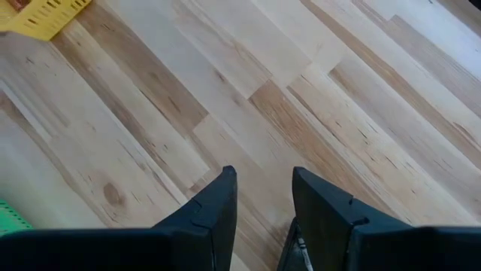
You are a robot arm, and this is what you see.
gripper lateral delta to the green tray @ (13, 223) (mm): left 277
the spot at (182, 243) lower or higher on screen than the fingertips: lower
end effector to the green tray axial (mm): 128
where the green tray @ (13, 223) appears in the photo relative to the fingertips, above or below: below
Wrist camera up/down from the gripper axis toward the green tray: down
